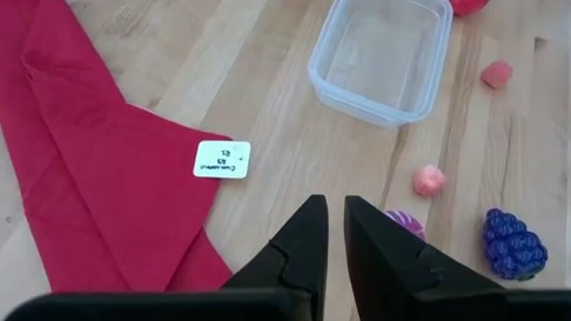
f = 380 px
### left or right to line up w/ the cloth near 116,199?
Left.

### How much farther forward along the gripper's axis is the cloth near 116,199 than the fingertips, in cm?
19 centimeters.

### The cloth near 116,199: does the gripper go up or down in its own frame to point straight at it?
Down.

